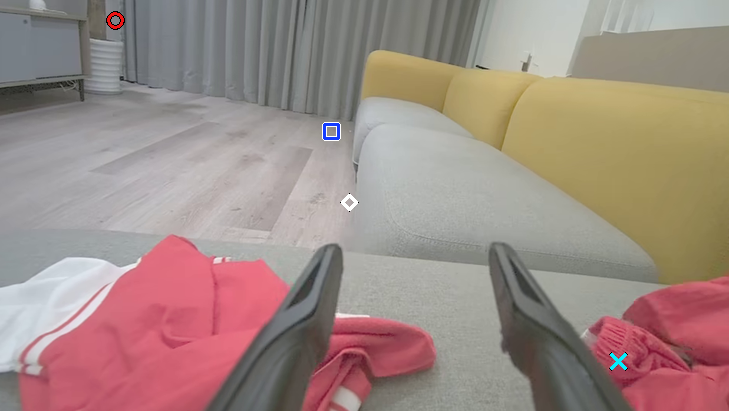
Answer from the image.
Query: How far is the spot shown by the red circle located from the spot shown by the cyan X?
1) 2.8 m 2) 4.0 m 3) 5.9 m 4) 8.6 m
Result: 2
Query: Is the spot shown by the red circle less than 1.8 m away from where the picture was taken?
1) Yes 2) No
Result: 2
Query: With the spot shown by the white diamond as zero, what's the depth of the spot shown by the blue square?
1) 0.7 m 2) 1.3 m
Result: 2
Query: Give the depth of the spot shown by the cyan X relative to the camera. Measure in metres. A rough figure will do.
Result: 0.2 m
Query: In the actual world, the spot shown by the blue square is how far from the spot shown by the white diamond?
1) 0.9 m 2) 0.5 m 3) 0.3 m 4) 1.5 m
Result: 4
